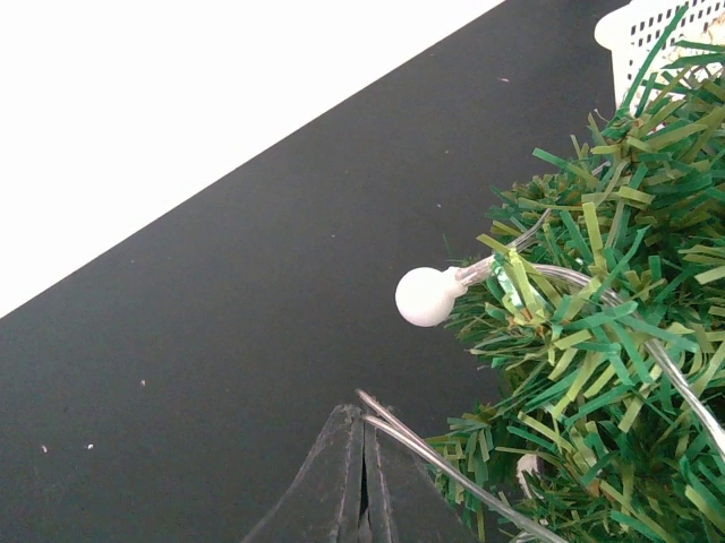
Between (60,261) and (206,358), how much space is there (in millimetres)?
218

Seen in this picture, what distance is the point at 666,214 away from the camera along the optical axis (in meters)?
0.119

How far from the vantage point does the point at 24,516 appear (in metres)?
0.322

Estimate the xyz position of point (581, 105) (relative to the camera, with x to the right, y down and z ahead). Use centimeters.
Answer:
(24.0, -18.7, 48.8)

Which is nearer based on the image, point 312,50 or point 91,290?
point 91,290

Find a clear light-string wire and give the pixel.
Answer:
(476,489)

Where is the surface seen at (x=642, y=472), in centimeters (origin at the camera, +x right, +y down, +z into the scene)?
(7.4, 5.2, 11.6)

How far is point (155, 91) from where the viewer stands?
430 millimetres

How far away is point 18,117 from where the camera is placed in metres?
0.373

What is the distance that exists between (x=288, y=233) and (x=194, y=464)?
226 mm

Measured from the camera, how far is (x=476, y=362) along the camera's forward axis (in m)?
0.329

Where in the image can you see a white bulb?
(425, 295)

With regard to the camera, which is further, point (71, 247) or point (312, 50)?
point (312, 50)

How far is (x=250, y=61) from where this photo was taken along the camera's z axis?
1.560ft

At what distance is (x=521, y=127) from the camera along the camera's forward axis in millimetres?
484

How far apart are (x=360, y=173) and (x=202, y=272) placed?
195 millimetres

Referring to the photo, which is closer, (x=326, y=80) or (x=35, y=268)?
(x=35, y=268)

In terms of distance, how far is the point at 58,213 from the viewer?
43.3cm

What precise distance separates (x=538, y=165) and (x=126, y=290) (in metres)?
0.431
